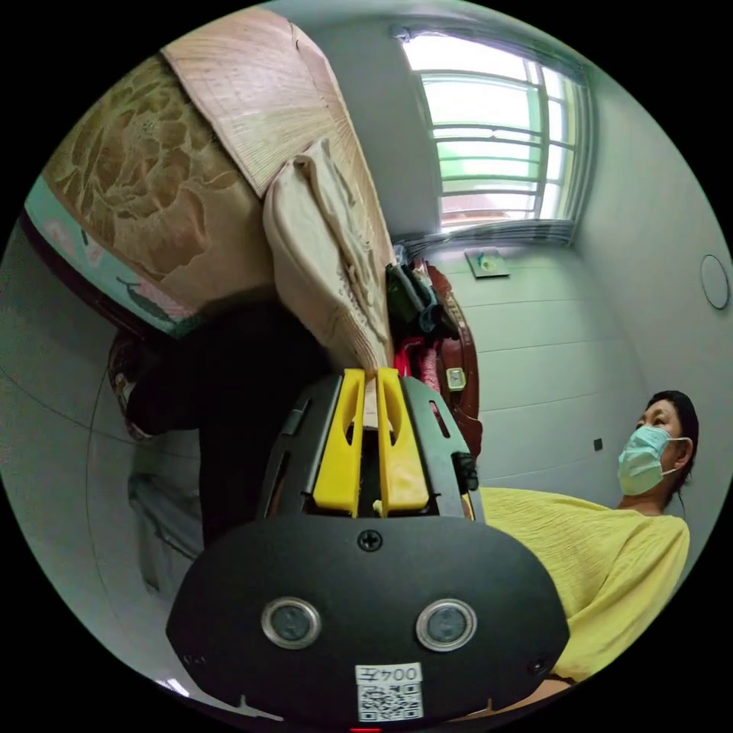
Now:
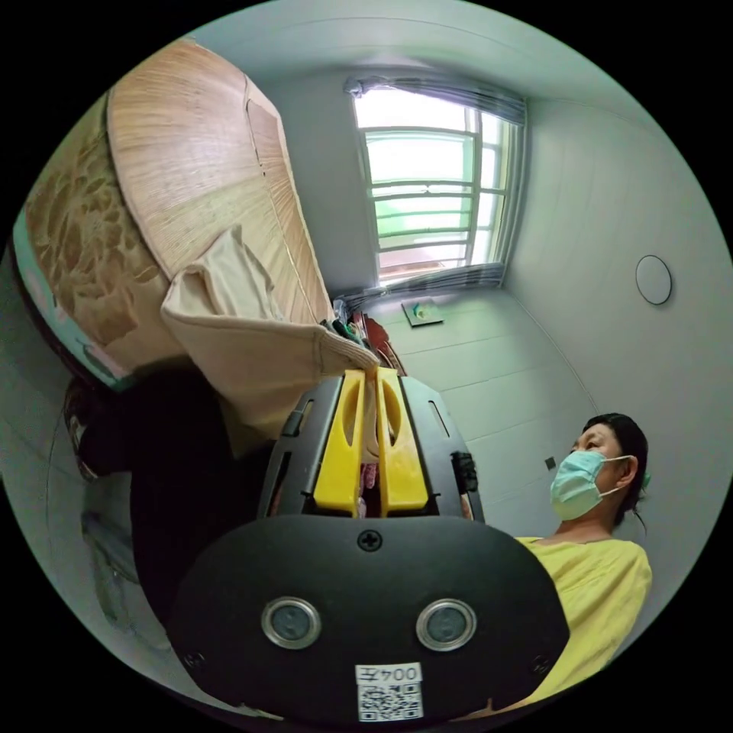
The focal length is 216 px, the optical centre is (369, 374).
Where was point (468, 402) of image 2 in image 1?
[529, 365]
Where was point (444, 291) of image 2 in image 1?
[511, 243]
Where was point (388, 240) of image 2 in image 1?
[451, 183]
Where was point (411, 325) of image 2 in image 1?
[475, 276]
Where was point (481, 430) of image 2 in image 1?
[539, 395]
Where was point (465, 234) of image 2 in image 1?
[534, 184]
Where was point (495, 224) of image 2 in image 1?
[565, 179]
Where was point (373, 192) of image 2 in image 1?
[435, 134]
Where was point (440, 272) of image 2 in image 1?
[506, 223]
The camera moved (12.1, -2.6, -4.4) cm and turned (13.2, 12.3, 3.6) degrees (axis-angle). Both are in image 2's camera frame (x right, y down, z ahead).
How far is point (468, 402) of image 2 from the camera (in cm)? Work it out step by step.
Same point in image 1: (529, 365)
Lens distortion: too large to triangulate
Depth by eye ≈ 190.5 cm
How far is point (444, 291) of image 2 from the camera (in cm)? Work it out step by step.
Same point in image 1: (511, 243)
Lens distortion: too large to triangulate
Depth by eye ≈ 280.0 cm
